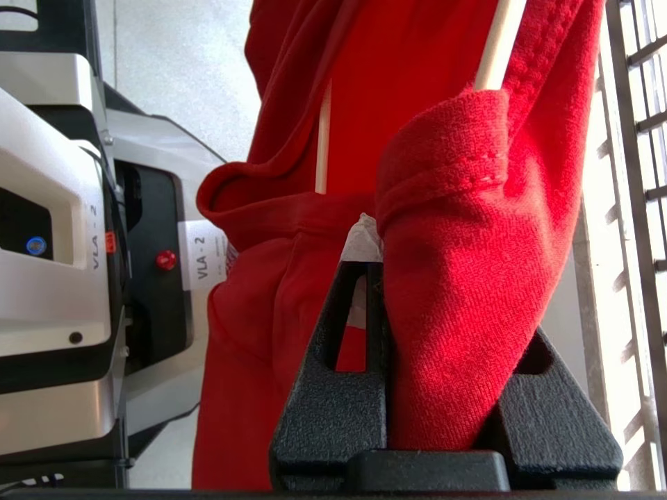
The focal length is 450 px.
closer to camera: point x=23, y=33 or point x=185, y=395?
point x=23, y=33
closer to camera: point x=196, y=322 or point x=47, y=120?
point x=47, y=120
